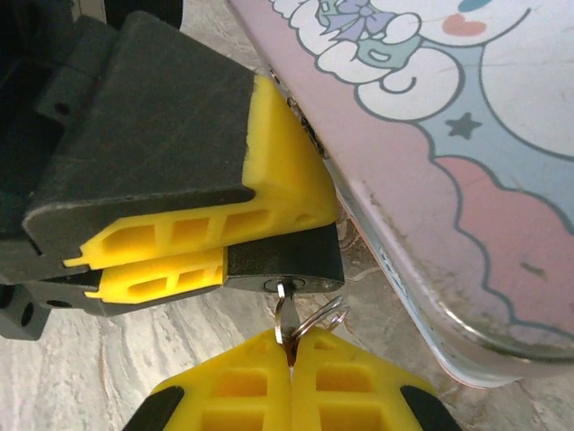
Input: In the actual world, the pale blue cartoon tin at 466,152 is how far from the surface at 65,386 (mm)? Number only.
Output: 182
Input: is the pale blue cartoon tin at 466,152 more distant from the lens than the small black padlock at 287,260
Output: nope
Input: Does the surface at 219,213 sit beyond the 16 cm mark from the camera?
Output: nope
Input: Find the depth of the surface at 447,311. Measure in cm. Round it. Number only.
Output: 5
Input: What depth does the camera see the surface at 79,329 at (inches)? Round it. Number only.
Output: 7
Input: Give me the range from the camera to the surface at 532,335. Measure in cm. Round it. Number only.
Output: 4
